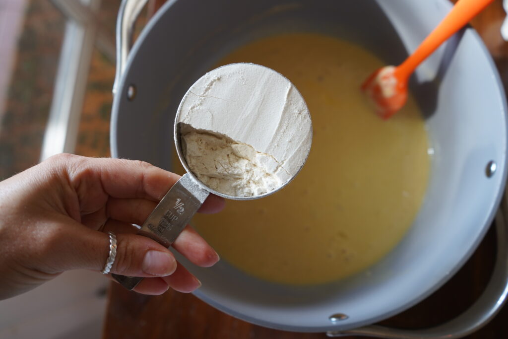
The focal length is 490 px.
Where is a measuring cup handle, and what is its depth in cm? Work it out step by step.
Pixel: (169, 218)
Edge pixels: (122, 285), (195, 181)
Apparent span = sqrt((195 - 122)^2 + (285 - 181)^2) = 127 px
Real span ≈ 6.8 cm
Depth = focal length * real span / apparent span = 490 * 6.8 / 127 = 26.2 cm
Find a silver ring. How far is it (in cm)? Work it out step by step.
Pixel: (110, 253)
Edge pixels: (106, 274), (114, 233)
Apparent span = sqrt((114 - 106)^2 + (274 - 233)^2) = 42 px
Real span ≈ 2.1 cm
Depth = focal length * real span / apparent span = 490 * 2.1 / 42 = 24.5 cm
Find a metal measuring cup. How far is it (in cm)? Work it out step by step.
Pixel: (194, 187)
Edge pixels: (114, 278), (288, 80)
Apparent span = sqrt((288 - 114)^2 + (278 - 80)^2) = 264 px
Real span ≈ 14.0 cm
Depth = focal length * real span / apparent span = 490 * 14.0 / 264 = 26.0 cm
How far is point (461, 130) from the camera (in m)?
0.344
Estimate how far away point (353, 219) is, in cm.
36.4
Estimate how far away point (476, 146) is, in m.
0.325
